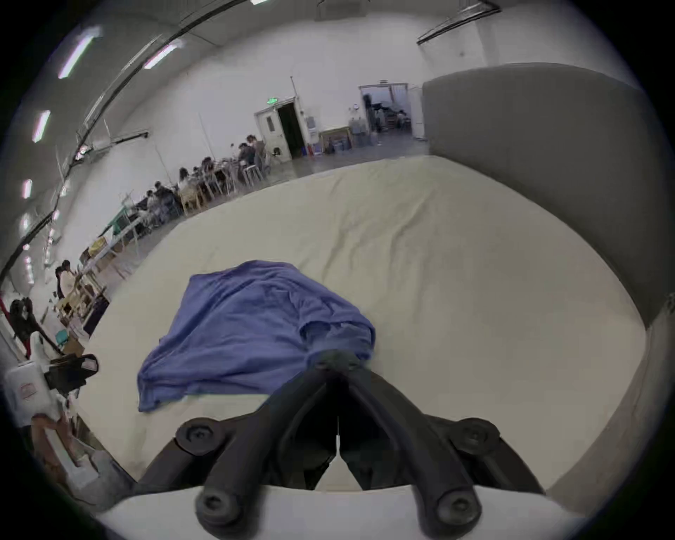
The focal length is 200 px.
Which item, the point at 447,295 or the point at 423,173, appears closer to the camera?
the point at 447,295

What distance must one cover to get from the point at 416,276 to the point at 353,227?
0.24 meters

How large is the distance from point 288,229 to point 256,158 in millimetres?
5373

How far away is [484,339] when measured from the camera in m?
0.22

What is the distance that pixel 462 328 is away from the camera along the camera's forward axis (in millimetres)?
246

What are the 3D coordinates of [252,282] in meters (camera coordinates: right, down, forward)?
(-0.184, 0.025, 0.412)

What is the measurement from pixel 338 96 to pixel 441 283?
26.053 feet

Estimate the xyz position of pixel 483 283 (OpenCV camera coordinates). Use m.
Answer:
(0.255, 0.023, 0.291)

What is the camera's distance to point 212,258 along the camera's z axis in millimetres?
574

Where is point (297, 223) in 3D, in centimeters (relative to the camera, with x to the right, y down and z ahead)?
(-12.5, -14.8, 61.0)

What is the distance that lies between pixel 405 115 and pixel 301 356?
30.263 feet

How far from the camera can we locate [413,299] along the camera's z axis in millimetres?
306

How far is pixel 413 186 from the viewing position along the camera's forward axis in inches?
26.42

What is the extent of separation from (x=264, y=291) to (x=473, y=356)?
1.225ft

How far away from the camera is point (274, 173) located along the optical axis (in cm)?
538.4

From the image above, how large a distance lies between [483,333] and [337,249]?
33.7 cm

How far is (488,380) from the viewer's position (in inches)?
7.12

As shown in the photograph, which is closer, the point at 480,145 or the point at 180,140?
the point at 480,145

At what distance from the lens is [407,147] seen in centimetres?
520.0

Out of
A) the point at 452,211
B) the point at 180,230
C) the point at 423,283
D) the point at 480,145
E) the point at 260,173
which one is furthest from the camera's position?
the point at 260,173

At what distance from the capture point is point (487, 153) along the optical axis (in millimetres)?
613

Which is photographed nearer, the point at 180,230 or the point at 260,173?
the point at 180,230

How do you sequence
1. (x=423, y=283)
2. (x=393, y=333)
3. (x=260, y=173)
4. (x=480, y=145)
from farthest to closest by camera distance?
(x=260, y=173), (x=480, y=145), (x=423, y=283), (x=393, y=333)
